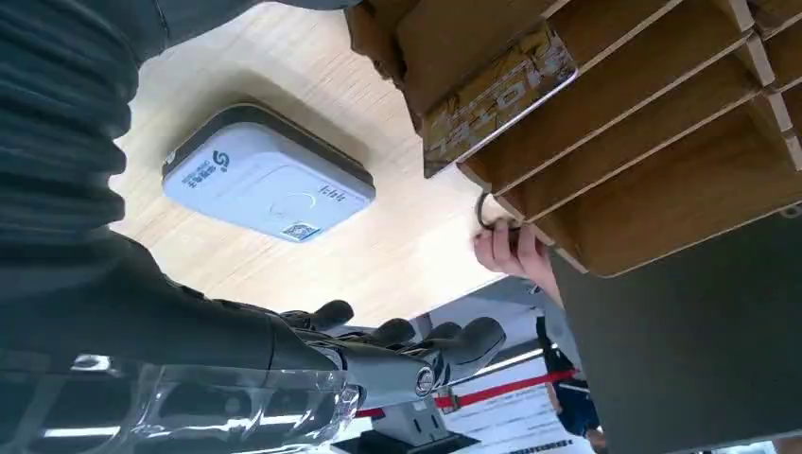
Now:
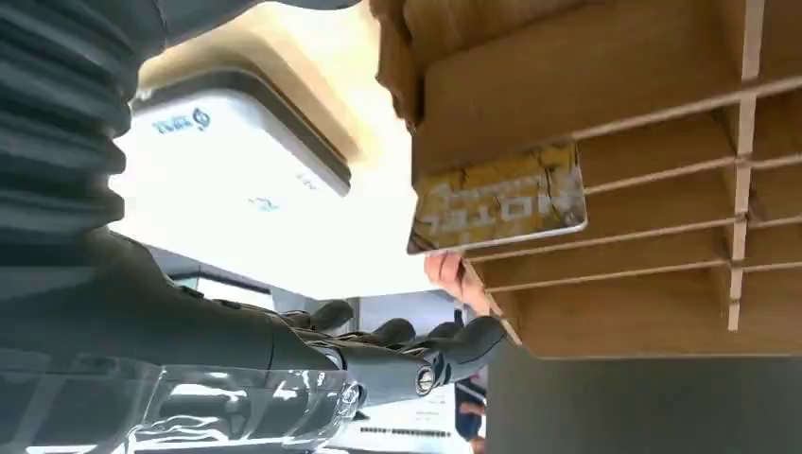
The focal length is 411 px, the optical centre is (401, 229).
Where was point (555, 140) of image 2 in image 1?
[527, 27]
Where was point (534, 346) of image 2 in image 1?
[600, 267]
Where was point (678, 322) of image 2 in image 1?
[740, 186]
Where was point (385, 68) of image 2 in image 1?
[357, 36]
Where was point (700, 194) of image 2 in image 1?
[699, 33]
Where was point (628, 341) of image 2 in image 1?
[695, 225]
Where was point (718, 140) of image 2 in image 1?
out of view
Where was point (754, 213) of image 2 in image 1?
[762, 24]
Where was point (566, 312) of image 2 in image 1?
[620, 223]
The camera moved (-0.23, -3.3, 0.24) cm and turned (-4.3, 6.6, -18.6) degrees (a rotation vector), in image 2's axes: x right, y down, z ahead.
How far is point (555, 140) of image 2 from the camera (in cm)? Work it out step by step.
In image 1: (527, 27)
Lens distortion: small
Corrected for the turn = (527, 27) rotated by (4.3, -6.6, 18.6) degrees = (543, 40)
Disparity in y = 40 - 140 = -100 px
Pixels from centre = 40 - 229 = -189 px
Depth = (focal length * move down - pixels from centre * move ahead) / disparity = (411 * (-3.3) - (-189) * 0.24) / (-100) = (-1356.3 - (-45.36)) / (-100) = -1310.94 / (-100) = 13.1 cm
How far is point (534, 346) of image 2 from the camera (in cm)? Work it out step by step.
In image 1: (600, 267)
Lens distortion: small
Corrected for the turn = (600, 267) rotated by (4.3, -6.6, 18.6) degrees = (528, 286)
Disparity in y = 286 - 346 = -60 px
Pixels from centre = 286 - 229 = 57 px
Depth = (focal length * move down - pixels from centre * move ahead) / disparity = (411 * (-3.3) - 57 * 0.24) / (-60) = (-1356.3 - 13.68) / (-60) = -1369.98 / (-60) = 22.8 cm
